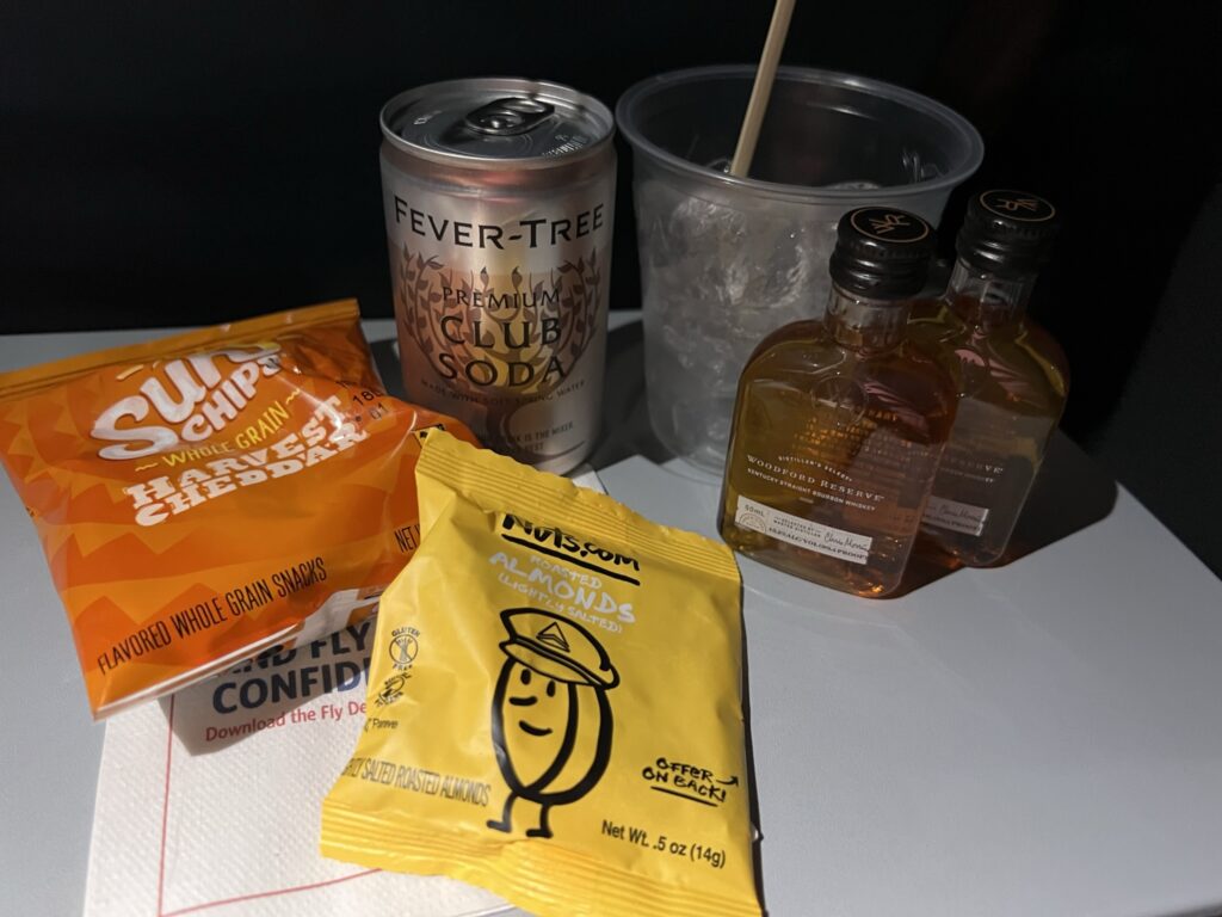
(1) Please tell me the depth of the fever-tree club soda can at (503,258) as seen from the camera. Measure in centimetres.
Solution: 29.2 cm
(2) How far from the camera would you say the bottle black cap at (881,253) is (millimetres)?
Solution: 264 mm
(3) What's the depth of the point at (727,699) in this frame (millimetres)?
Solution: 279 mm
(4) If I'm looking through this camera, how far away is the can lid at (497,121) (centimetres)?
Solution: 29.6 cm
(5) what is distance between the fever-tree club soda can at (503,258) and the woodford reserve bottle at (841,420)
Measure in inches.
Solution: 3.2 in
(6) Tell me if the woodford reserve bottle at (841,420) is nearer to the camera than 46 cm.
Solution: yes
